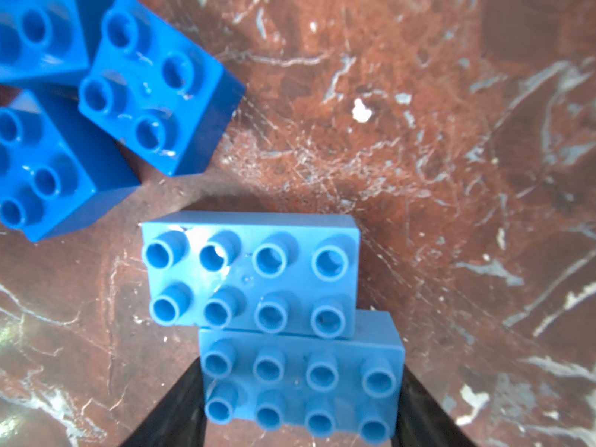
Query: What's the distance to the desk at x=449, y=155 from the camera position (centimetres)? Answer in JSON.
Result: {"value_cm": 8.0}
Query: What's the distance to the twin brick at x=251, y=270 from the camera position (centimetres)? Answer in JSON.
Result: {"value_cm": 7.4}
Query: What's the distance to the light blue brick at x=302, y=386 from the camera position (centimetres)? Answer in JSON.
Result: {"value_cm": 7.9}
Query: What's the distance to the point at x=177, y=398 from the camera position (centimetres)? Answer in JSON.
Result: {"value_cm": 7.0}
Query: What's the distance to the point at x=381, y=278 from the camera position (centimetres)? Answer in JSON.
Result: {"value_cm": 9.0}
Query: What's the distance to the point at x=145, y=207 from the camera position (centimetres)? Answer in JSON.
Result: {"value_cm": 9.3}
